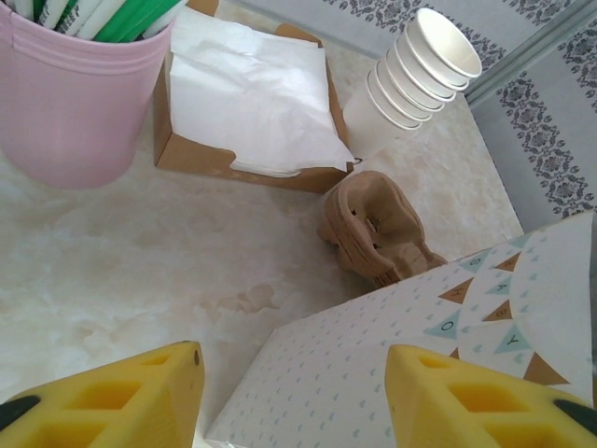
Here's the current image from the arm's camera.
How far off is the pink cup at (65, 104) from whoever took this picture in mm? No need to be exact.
222 mm
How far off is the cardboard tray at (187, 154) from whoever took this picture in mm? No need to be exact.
337 mm
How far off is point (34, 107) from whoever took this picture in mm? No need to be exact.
226 mm
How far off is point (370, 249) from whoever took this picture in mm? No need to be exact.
357 mm
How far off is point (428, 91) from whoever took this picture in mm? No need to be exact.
364 mm
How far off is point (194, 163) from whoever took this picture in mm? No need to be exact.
353 mm
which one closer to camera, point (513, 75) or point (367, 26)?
Point (367, 26)
